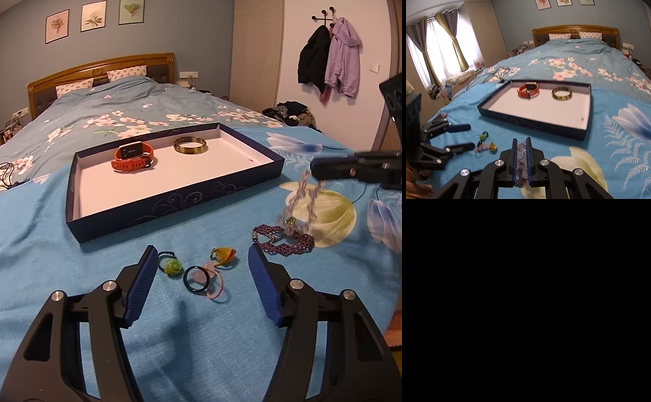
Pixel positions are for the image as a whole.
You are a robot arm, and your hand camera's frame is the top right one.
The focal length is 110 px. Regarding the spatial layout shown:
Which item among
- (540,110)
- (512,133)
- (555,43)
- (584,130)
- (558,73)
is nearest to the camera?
(584,130)

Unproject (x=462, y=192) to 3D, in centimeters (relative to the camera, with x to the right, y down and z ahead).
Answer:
(-3.8, 5.3, 3.8)

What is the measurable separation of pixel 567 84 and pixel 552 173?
305mm

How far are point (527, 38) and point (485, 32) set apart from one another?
1028 mm

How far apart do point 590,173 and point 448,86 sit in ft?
7.689

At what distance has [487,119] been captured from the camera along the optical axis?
295mm

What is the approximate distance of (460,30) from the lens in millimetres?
1933

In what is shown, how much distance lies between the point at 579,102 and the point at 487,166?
10.74 inches

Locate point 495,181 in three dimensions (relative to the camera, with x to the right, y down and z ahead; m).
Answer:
(-0.021, 0.052, 0.054)

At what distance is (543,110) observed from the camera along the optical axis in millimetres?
277

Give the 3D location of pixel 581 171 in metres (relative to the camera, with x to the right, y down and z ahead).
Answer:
(0.039, 0.049, 0.061)

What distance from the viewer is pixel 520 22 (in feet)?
7.235

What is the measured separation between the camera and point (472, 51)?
235.6 cm

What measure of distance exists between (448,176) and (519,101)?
28.2cm

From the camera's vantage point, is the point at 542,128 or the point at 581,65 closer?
the point at 542,128

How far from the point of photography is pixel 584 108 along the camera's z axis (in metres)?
0.253

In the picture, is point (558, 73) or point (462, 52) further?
point (462, 52)

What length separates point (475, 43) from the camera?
2164mm

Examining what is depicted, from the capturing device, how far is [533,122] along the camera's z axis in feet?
0.706

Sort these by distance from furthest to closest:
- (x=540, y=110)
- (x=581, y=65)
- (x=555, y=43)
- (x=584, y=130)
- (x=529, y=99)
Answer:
(x=555, y=43), (x=581, y=65), (x=529, y=99), (x=540, y=110), (x=584, y=130)

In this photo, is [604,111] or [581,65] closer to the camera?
[604,111]

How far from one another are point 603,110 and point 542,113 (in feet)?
0.524

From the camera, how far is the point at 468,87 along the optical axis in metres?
0.961
